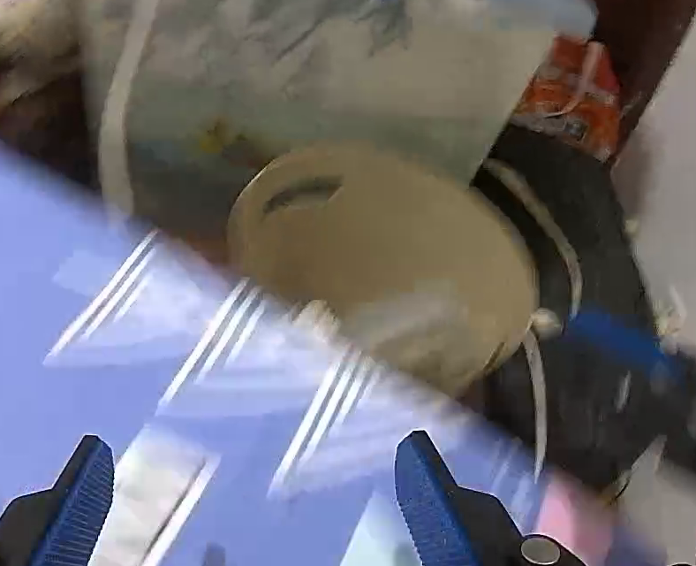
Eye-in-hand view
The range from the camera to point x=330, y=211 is 44.8 cm.
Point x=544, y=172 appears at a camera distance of 91.1 cm.
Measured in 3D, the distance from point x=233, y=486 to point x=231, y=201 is 39.0 cm.
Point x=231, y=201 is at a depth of 54.7 cm.
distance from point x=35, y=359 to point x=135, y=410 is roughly 5.7 cm
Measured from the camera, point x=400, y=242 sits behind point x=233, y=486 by 25.2 cm.
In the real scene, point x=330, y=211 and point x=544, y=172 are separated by 60.7 cm, point to point.
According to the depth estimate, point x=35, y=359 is 21.9 cm from the camera.
